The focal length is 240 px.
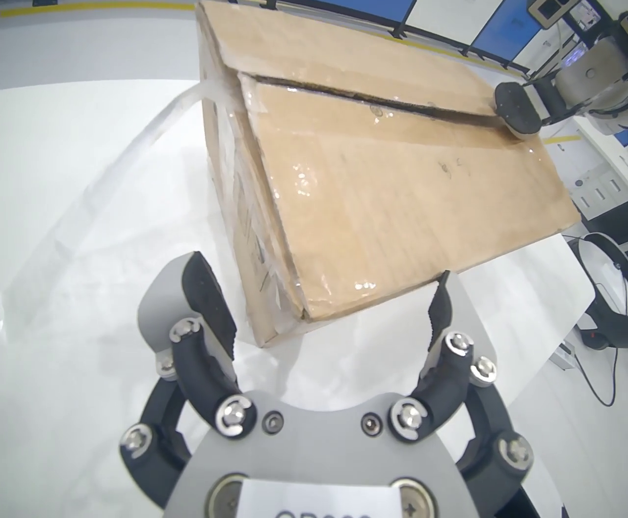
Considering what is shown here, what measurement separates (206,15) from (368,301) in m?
0.20

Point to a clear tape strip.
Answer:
(162, 122)

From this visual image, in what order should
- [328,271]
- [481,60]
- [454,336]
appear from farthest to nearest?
[481,60] → [328,271] → [454,336]

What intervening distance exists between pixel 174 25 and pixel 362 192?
6.669 ft

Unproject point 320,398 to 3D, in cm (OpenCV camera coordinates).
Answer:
(0.1, 13.6, 22.5)

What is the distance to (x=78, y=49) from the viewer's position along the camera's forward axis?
1032 millimetres

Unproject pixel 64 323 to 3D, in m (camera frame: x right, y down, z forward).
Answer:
(-0.217, 0.054, 0.185)

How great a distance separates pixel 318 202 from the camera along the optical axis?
0.370ft

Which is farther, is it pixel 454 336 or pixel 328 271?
pixel 328 271

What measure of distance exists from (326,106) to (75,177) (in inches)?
10.93

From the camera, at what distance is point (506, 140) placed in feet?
0.71

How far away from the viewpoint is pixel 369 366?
25.3cm

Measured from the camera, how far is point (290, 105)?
129mm

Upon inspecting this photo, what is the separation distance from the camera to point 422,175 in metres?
0.15

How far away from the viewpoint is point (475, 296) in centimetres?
34.8

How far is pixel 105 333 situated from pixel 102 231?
0.10m

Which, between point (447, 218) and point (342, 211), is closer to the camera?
point (342, 211)

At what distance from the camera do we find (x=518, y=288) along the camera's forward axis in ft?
1.29
